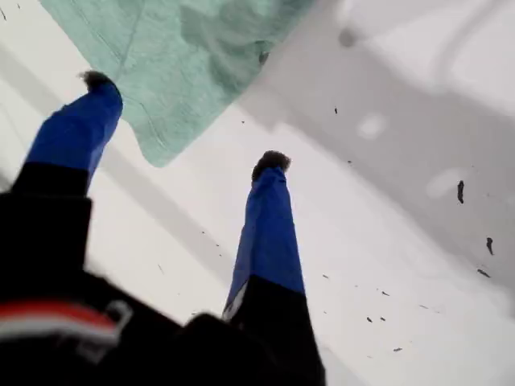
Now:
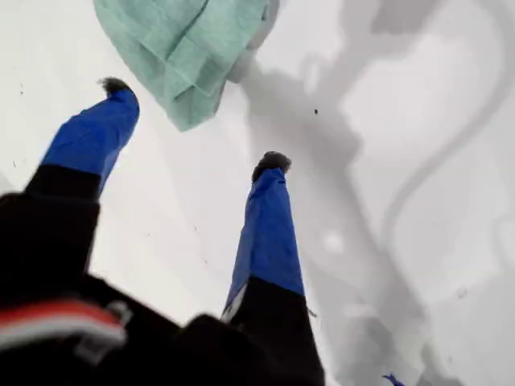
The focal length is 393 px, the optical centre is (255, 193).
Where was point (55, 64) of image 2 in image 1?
out of view
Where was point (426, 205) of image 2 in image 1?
out of view
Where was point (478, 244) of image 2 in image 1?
out of view
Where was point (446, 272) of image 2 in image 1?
out of view
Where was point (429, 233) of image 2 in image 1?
out of view
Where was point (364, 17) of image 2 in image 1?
out of view
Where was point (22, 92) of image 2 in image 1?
out of view
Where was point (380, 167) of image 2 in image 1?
out of view
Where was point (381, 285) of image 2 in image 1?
out of view
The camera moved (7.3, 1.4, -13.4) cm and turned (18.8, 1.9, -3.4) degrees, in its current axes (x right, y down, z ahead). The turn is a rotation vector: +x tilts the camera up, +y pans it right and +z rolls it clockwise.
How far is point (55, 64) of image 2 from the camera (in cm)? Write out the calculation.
In image 1: out of view, so can't triangulate
Depth by eye ~ 34.4 cm
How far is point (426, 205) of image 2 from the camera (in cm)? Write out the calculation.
In image 1: out of view, so can't triangulate
Depth by eye ~ 23.1 cm
